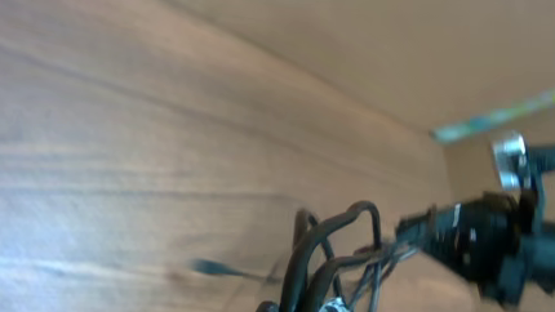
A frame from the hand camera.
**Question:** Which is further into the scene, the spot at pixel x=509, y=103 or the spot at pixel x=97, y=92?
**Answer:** the spot at pixel x=509, y=103

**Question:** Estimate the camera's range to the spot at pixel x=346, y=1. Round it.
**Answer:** The camera is 64 cm from the spot at pixel x=346, y=1.

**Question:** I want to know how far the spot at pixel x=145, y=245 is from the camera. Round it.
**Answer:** About 47 cm.

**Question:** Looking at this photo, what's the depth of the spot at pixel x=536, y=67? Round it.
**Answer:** It's 82 cm away.

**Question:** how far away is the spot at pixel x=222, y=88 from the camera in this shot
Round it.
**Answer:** That's 63 cm.

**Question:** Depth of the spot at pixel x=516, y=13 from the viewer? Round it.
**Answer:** About 67 cm from the camera.

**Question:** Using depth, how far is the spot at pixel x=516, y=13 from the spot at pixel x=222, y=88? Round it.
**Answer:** Around 49 cm, point to point.

